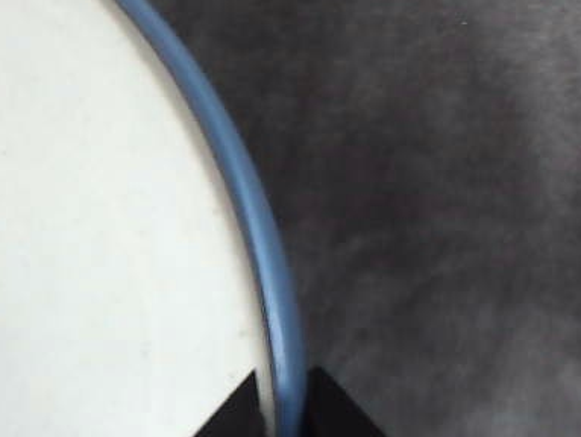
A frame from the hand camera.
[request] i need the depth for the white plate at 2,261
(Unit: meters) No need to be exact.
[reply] 0.15 m
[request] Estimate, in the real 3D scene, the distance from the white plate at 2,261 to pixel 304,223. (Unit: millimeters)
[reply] 77 mm
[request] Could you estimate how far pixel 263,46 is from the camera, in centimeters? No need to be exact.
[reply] 20 cm
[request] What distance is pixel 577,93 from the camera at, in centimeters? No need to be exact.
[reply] 16 cm
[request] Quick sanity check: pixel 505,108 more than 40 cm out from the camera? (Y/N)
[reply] N
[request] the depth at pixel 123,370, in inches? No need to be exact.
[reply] 5 in
